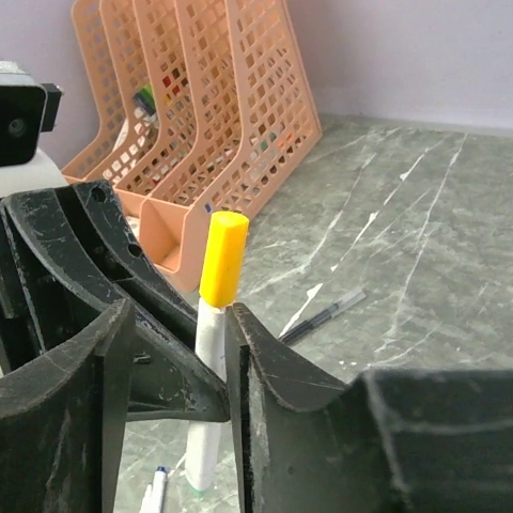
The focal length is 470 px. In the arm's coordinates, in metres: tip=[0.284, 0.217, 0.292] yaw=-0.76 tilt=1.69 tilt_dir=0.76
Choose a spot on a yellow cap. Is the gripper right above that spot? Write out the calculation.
Yellow cap: at (229, 224)
Spot straight below the gripper: (206, 350)
Gap right in the image: about 0.022 m
Gap up in the image: about 0.017 m
Image right, in the arm's axes = (cos(yaw), sin(yaw)) = (cos(-0.76), sin(-0.76)) = (0.725, -0.689)
Image up, in the arm's axes = (-sin(yaw), cos(yaw)) = (0.689, 0.725)
Move = gap right * image right + gap up * image up = 0.022 * (0.725, -0.689) + 0.017 * (0.689, 0.725) = (0.028, -0.003) m
New position = tip + move = (0.284, 0.217) + (0.028, -0.003) = (0.312, 0.214) m
Length of the move = sqrt(0.028^2 + (-0.003)^2) = 0.028 m
Lined up (within 0.02 m)? 0.028 >= 0.02, so no
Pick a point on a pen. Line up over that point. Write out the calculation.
Pen: at (352, 298)
Spot straight below the gripper: (206, 350)
Gap right in the image: about 0.056 m
Gap up in the image: about 0.220 m
Image right, in the arm's axes = (cos(yaw), sin(yaw)) = (cos(-0.76), sin(-0.76)) = (0.725, -0.689)
Image up, in the arm's axes = (-sin(yaw), cos(yaw)) = (0.689, 0.725)
Move = gap right * image right + gap up * image up = 0.056 * (0.725, -0.689) + 0.220 * (0.689, 0.725) = (0.192, 0.121) m
New position = tip + move = (0.284, 0.217) + (0.192, 0.121) = (0.476, 0.338) m
Length of the move = sqrt(0.192^2 + 0.121^2) = 0.227 m
Lined up already (within 0.02 m)? 0.227 >= 0.02, so no
